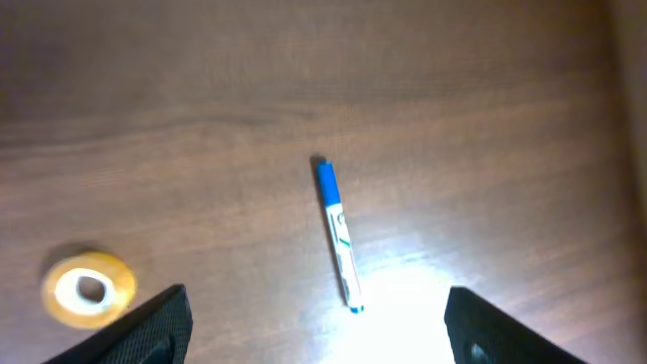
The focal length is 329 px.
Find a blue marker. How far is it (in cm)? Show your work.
Position in the image: (338, 235)
Opposite edges: (323, 161), (357, 312)
Span in pixels = √((357 - 323)² + (312 - 161)²) = 155 px
Physical span ≈ 14.1 cm
Depth = focal length × physical span / span in pixels = 329 × 14.1 / 155 = 29.9 cm
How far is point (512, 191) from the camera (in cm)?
34.9
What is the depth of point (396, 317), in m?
0.316
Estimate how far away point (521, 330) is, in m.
0.067
